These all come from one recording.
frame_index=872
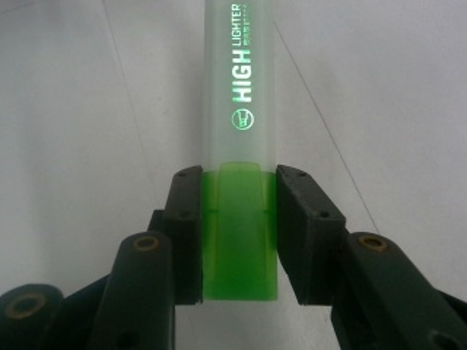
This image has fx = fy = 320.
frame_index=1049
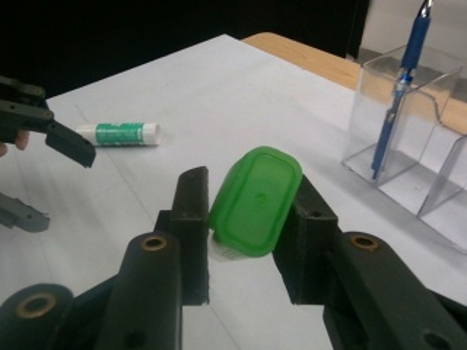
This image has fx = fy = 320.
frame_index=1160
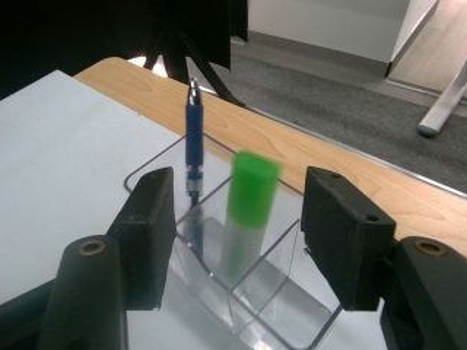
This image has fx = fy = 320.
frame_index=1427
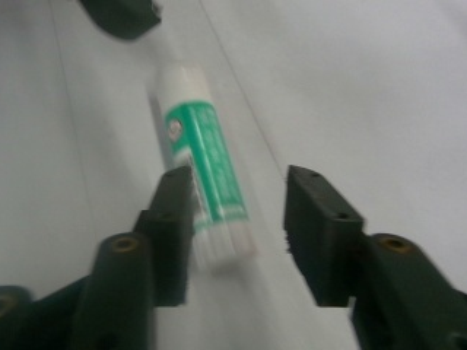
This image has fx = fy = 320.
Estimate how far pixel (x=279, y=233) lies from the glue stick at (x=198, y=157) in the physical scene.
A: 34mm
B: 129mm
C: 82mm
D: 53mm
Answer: D: 53mm
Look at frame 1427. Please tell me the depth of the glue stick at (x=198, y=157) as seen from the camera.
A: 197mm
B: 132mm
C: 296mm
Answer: B: 132mm
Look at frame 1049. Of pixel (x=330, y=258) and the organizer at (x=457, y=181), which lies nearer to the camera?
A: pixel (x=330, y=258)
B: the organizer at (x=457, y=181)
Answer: A: pixel (x=330, y=258)
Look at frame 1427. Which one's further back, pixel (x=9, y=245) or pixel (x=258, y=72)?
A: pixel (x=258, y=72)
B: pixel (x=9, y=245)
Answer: A: pixel (x=258, y=72)
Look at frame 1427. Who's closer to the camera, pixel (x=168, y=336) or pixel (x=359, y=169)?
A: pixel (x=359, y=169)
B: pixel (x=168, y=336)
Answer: B: pixel (x=168, y=336)
